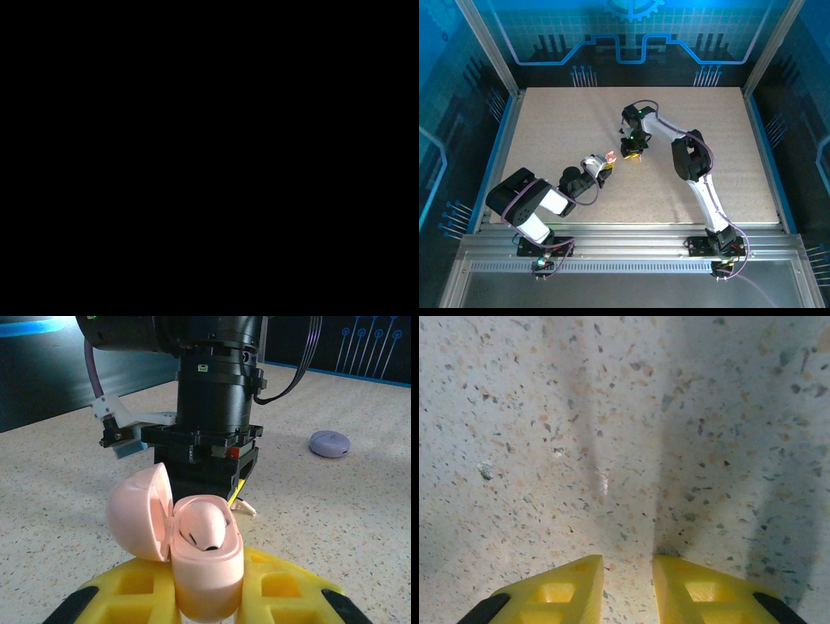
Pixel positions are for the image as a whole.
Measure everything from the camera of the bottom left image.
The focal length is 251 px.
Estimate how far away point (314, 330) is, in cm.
15.4
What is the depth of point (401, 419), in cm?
40.5
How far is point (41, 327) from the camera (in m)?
0.421
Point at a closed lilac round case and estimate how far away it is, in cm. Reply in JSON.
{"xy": [330, 443], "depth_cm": 31.8}
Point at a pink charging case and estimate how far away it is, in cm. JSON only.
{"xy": [209, 572], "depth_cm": 6.0}
